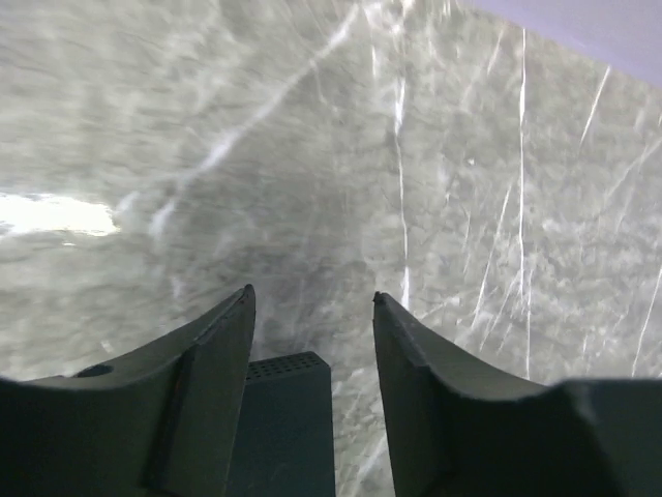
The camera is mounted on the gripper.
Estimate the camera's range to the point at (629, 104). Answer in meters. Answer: Roughly 0.320 meters from the viewpoint.
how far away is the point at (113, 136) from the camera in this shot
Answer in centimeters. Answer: Depth: 17.7 centimeters.
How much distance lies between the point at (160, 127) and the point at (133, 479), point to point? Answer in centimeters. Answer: Just about 15.9 centimeters.
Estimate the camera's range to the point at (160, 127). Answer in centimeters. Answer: 18.4 centimeters.
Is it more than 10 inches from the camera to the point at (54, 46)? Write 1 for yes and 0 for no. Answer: 0
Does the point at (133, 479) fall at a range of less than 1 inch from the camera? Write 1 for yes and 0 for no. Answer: 0
